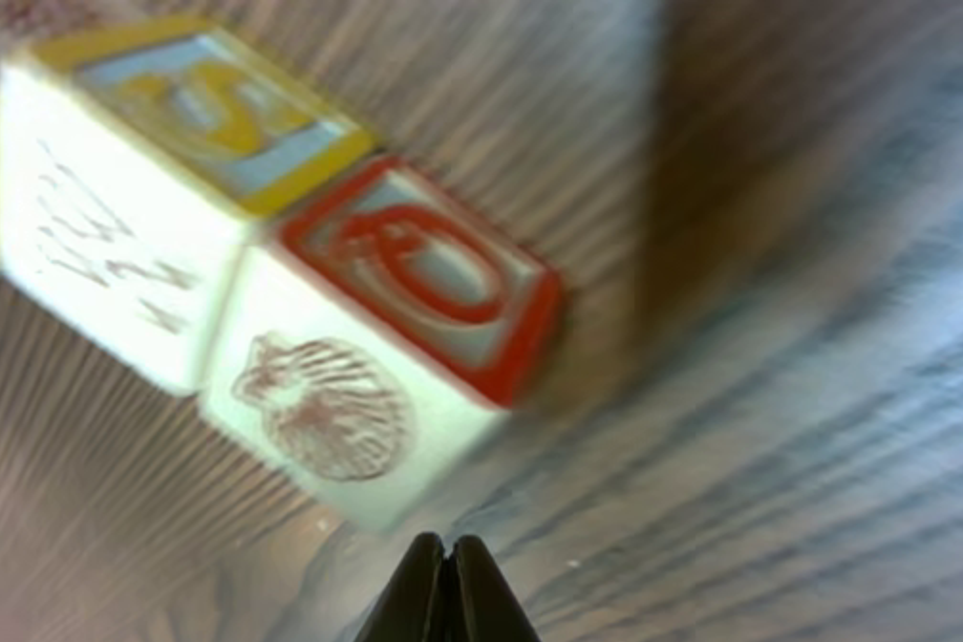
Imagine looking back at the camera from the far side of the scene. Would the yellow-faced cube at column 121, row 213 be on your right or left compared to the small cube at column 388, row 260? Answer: right
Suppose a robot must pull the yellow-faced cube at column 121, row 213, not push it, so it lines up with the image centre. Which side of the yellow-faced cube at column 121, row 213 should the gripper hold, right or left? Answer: right
